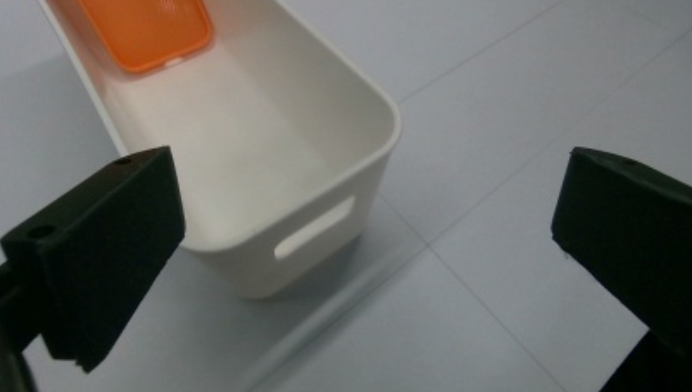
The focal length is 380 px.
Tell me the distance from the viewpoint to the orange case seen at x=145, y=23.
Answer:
That's 10.5 inches.
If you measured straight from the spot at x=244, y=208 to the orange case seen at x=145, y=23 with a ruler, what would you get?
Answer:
approx 6.3 inches
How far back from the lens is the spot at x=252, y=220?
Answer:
The spot at x=252, y=220 sits about 8.8 inches away.
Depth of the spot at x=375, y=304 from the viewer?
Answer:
8.0 inches.
